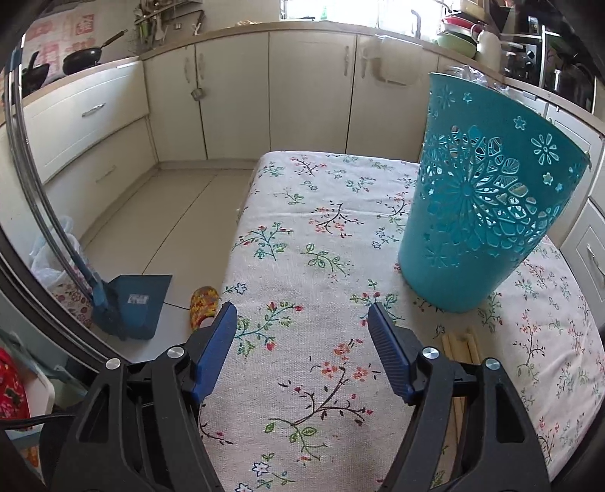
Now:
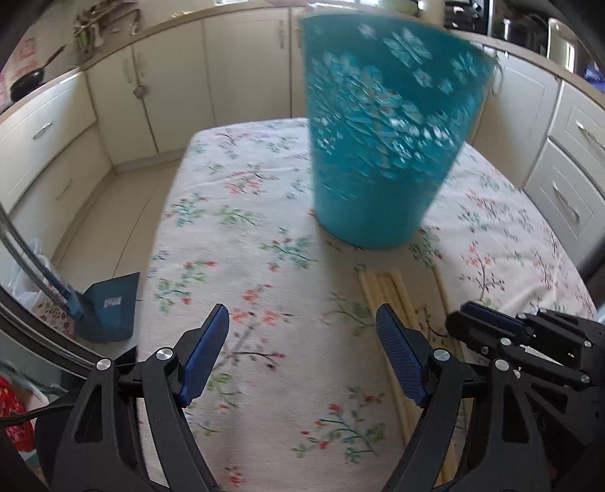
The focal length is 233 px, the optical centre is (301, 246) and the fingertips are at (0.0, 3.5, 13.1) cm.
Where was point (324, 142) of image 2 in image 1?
[442, 210]
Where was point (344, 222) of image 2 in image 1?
[433, 285]
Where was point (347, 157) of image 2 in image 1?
[463, 230]
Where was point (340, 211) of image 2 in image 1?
[434, 274]
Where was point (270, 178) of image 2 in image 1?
[355, 221]
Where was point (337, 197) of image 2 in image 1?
[437, 262]
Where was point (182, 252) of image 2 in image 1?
[263, 289]
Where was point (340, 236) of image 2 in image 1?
[423, 295]
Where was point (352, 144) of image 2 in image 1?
[473, 221]
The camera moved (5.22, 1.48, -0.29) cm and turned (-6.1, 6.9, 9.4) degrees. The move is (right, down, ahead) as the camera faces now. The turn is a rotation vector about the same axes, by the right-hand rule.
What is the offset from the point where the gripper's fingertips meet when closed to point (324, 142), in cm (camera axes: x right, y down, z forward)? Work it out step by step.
Same point in image 1: (442, 210)
Lens distortion: too large to triangulate
Estimated depth ~ 13.6 cm
Right of the camera ~ 1.4 cm
Down from the camera ~ -6.5 cm
Offset = (right, down, depth) - fingertips = (1.4, -6.5, 13.6) - (0.0, 3.5, 13.1) = (1.4, -10.0, 0.5) cm
Would closing now pinch that exact spot? no
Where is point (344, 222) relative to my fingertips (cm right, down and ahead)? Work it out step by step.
Same point in image 1: (433, 285)
Lens distortion: too large to triangulate
Estimated depth ~ 17.0 cm
Right of the camera = (x - centre x) * depth / focal length = (344 - 301) * 17.0 / 233 = 3.1 cm
Down from the camera = (y - centre y) * depth / focal length = (222 - 246) * 17.0 / 233 = -1.8 cm
Offset = (right, down, depth) - fingertips = (3.1, -1.8, 17.0) - (0.0, 3.5, 13.1) = (3.1, -5.3, 3.9) cm
Would closing now pinch that exact spot? no
